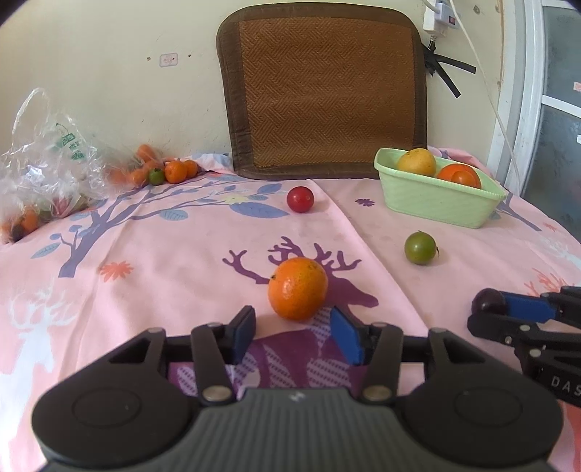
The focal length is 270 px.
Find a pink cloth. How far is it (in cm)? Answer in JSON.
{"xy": [163, 276], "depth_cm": 19.6}
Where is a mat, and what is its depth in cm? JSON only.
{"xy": [323, 91], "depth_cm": 42.0}
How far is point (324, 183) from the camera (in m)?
0.38
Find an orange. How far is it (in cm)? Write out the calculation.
Position in the image: (298, 289)
Opposite edges: (287, 319), (307, 258)
Apparent span = sqrt((307 - 287)^2 + (319 - 258)^2) = 64 px
Actual span: about 3.8 cm
Distance = focal length * actual span / apparent span = 270 * 3.8 / 64 = 16.0 cm
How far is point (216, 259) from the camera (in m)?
0.22
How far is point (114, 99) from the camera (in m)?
0.36
